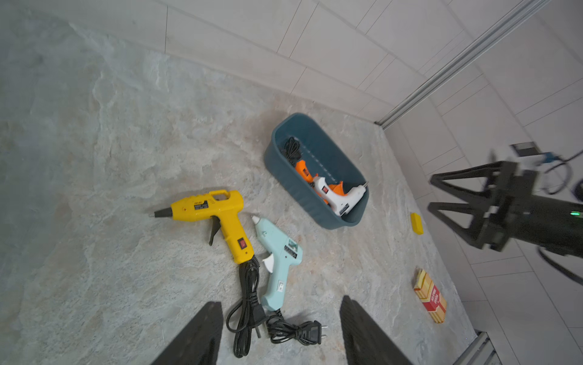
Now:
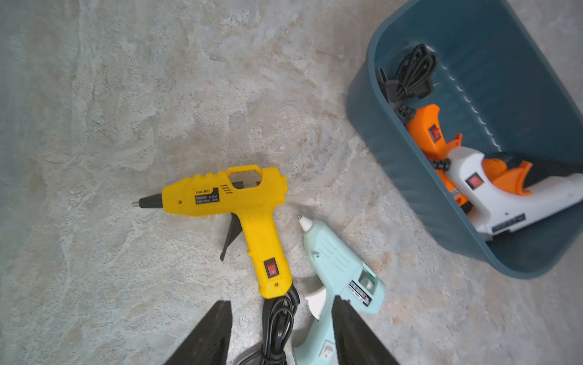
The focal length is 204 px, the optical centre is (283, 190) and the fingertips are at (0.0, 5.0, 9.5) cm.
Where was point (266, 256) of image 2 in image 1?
[238, 237]
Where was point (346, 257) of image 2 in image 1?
[280, 233]
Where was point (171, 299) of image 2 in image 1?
[175, 280]
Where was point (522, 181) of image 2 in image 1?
[342, 189]
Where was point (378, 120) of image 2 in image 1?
[281, 166]
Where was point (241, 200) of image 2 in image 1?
[220, 207]
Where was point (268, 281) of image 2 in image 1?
[241, 251]
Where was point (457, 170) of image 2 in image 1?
[317, 184]
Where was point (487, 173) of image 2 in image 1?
[329, 186]
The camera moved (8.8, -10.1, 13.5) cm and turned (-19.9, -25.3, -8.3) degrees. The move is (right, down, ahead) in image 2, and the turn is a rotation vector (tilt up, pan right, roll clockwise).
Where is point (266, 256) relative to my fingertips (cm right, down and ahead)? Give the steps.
Match in image 1: (238, 237)
Lens distortion: small
Corrected for the turn = (238, 237) rotated by (19.9, 25.3, 8.3) degrees = (329, 164)
Shift in y = 164 - 256 = -92 px
Pixels from centre = 164 - 190 = -26 px
Depth = (focal length · move down - pixels from centre · move ahead) / shift = (204 · (-10.1) - (-26) · 13.5) / (-92) = (-2060.4 - (-351)) / (-92) = -1709.4 / (-92) = 18.6 cm
Right of the camera ≈ -1.5 cm
Down from the camera ≈ 5.6 cm
Offset = (right, down, depth) - fingertips = (-1.5, 5.6, 18.6) - (0.0, 5.0, 9.5) = (-1.5, 0.6, 9.1) cm
If I closed now, would that point be between the fingertips? no
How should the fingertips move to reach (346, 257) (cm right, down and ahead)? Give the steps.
Match in image 1: (280, 233)
Lens distortion: small
Corrected for the turn = (280, 233) rotated by (19.9, 25.3, 8.3) degrees = (374, 167)
Shift in y = 167 - 257 = -90 px
Pixels from centre = 167 - 190 = -23 px
Depth = (focal length · move down - pixels from centre · move ahead) / shift = (204 · (-10.1) - (-23) · 13.5) / (-90) = (-2060.4 - (-310.5)) / (-90) = -1749.9 / (-90) = 19.4 cm
Right of the camera ≈ 6.0 cm
Down from the camera ≈ 5.9 cm
Offset = (right, down, depth) - fingertips = (6.0, 5.9, 19.4) - (0.0, 5.0, 9.5) = (6.0, 0.9, 9.9) cm
If I closed now, would that point be between the fingertips? no
